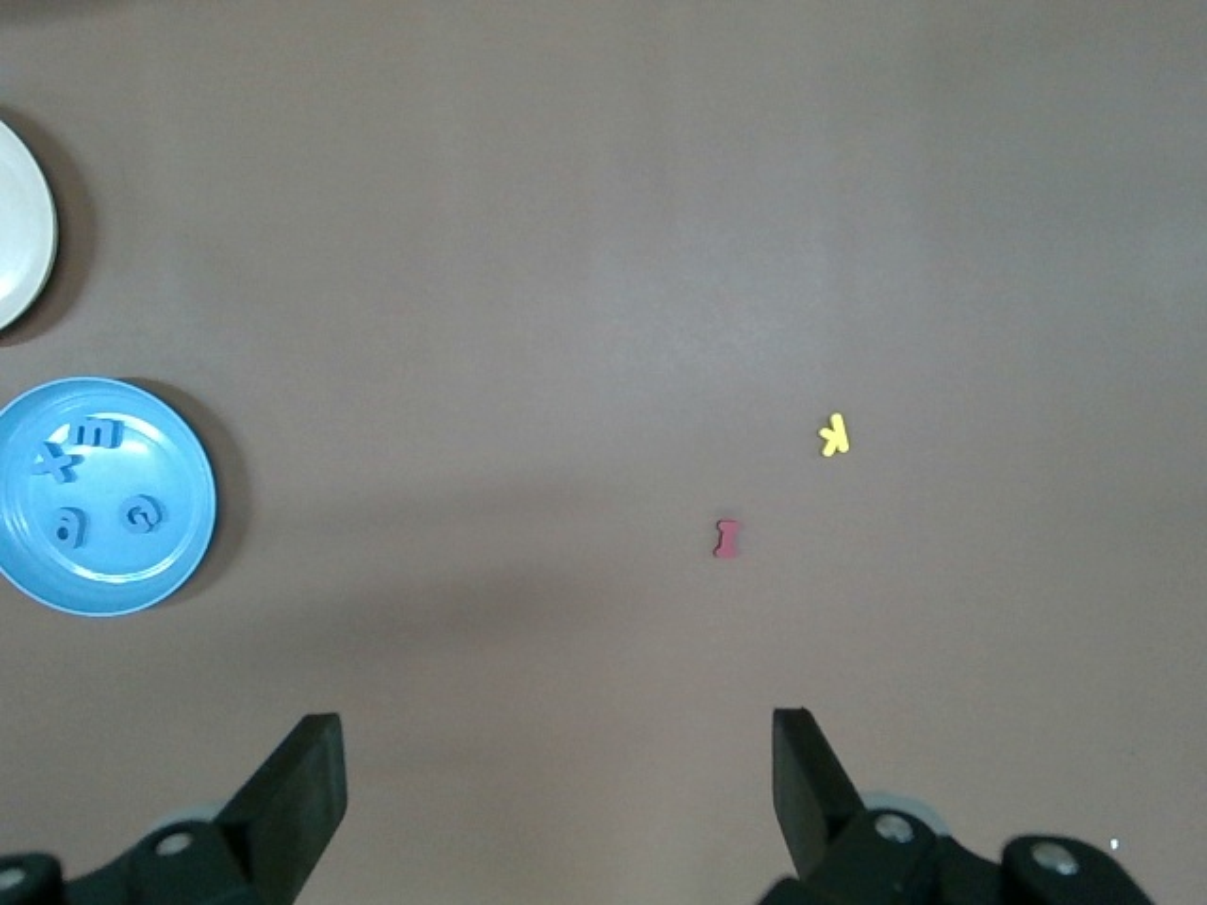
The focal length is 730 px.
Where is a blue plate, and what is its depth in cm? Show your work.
Position in the image: (106, 479)
Opposite edges: (108, 379), (108, 615)
Apparent size = 615 - 379 = 236 px
Real size ≈ 19.6 cm
Distance from the camera = focal length · real size / apparent size = 730 · 19.6 / 236 = 60.6 cm
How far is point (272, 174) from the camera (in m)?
0.597
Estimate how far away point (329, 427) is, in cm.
61.5
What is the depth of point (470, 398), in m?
0.615
